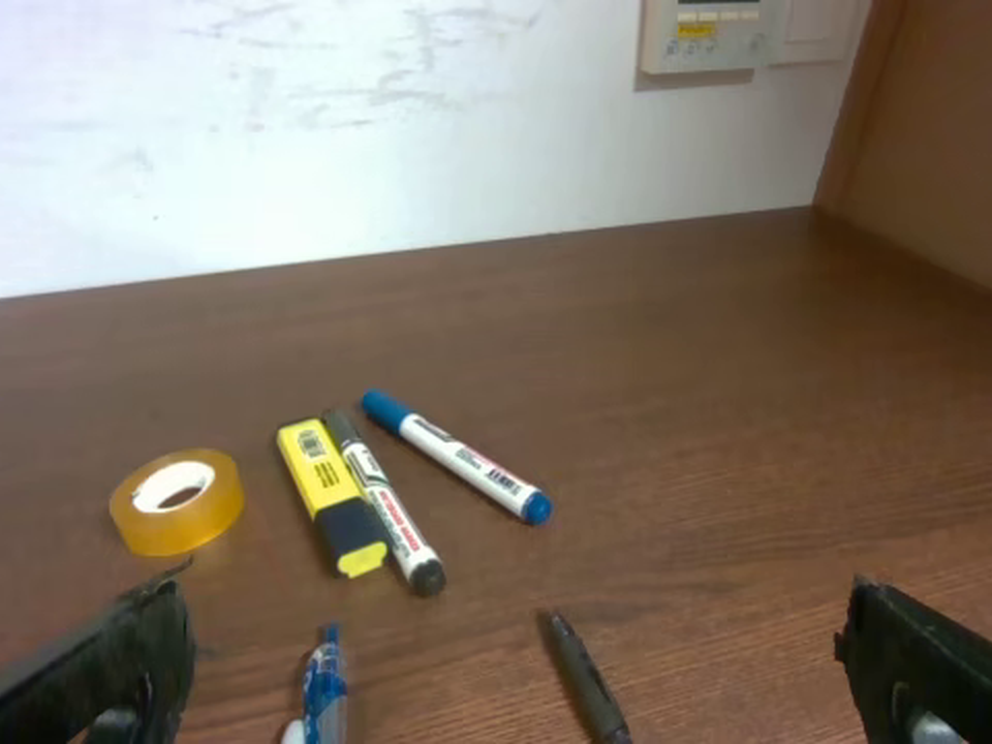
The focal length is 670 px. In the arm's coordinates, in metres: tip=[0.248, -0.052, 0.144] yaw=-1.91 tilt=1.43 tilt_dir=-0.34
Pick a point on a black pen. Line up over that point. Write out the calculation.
Black pen: pixel (600, 709)
Where the gripper would land: below the picture
Error right in the picture ≈ 0.027 m
Error up in the picture ≈ 0.075 m
Picture right, in the arm's axes = (cos(yaw), sin(yaw)) = (cos(-1.91), sin(-1.91)) = (-0.333, -0.943)
Picture up, in the arm's axes = (-sin(yaw), cos(yaw)) = (0.943, -0.333)
Move = error right × picture right + error up × picture up = 0.027 × (-0.333, -0.943) + 0.075 × (0.943, -0.333) = (0.062, -0.050) m
Goal = tip + move = (0.248, -0.052) + (0.062, -0.050) = (0.310, -0.102) m
Length of the move = √(0.062² + (-0.050)²) = 0.080 m
Lined up before moving (within 0.02 m)? 0.080 ≥ 0.02, so no
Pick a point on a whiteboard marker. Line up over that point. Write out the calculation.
Whiteboard marker: pixel (517, 494)
Where the gripper would land: below the picture
Error right in the picture ≈ -0.004 m
Error up in the picture ≈ 0.180 m
Picture right, in the arm's axes = (cos(yaw), sin(yaw)) = (cos(-1.91), sin(-1.91)) = (-0.333, -0.943)
Picture up, in the arm's axes = (-sin(yaw), cos(yaw)) = (0.943, -0.333)
Move = error right × picture right + error up × picture up = -0.004 × (-0.333, -0.943) + 0.180 × (0.943, -0.333) = (0.171, -0.056) m
Goal = tip + move = (0.248, -0.052) + (0.171, -0.056) = (0.419, -0.108) m
Length of the move = √(0.171² + (-0.056)²) = 0.180 m
Lined up before moving (within 0.02 m)? 0.180 ≥ 0.02, so no
